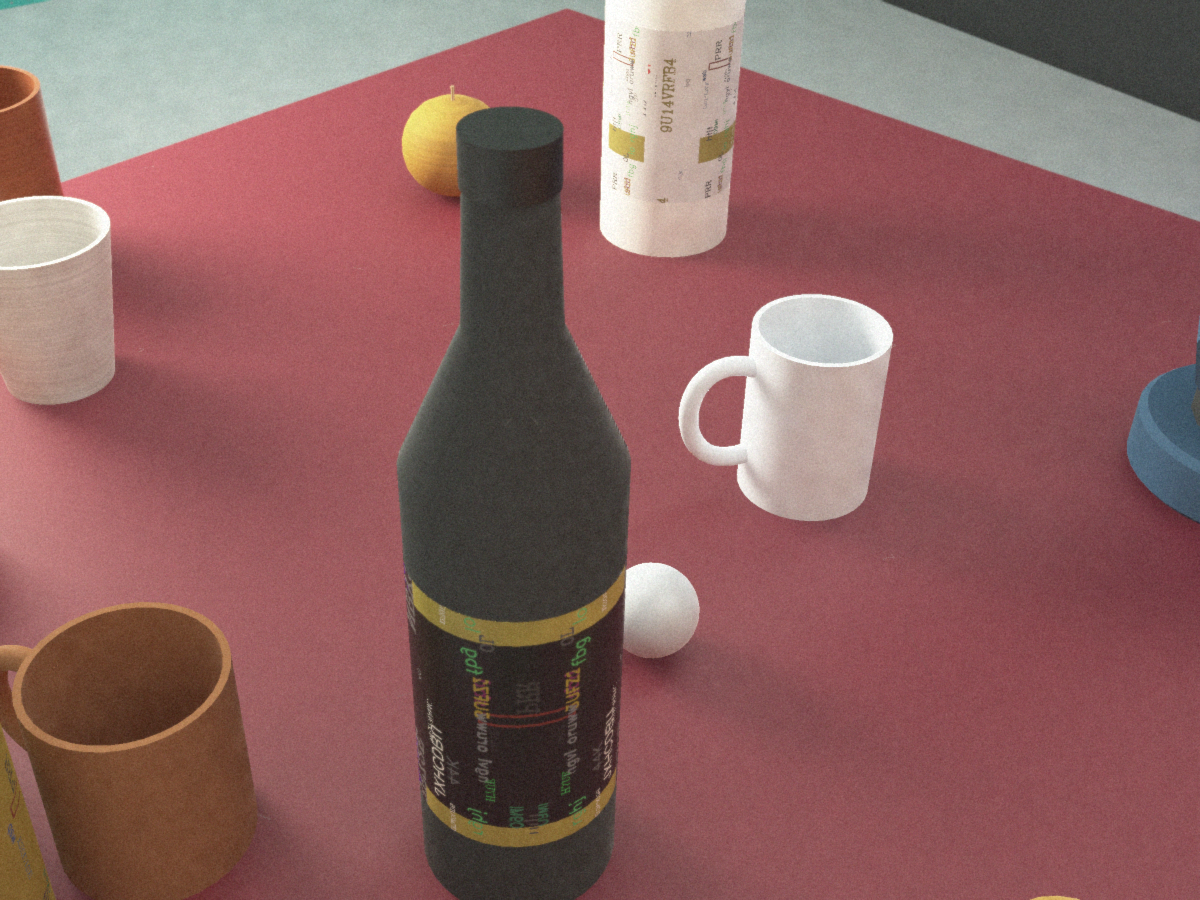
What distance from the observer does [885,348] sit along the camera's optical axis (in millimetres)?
706

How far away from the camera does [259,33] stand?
3.109 meters

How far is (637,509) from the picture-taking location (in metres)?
0.751

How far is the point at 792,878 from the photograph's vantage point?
56.5cm

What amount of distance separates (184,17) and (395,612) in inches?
110.92

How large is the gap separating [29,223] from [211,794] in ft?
1.394

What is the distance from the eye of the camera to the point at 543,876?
1.763 ft

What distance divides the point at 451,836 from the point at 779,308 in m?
0.334

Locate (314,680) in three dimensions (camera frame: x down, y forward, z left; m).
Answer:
(0.103, 0.646, 0.127)

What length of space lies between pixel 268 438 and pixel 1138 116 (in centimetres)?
249.4

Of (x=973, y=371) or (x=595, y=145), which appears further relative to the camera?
(x=595, y=145)

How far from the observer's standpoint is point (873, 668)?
661 mm

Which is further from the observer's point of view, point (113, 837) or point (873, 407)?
point (873, 407)

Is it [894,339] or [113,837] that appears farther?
[894,339]

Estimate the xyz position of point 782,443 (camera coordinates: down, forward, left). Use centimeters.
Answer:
(-0.3, 72.4, -9.1)

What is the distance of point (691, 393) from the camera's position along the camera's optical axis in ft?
2.361

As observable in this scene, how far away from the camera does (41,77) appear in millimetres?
2883
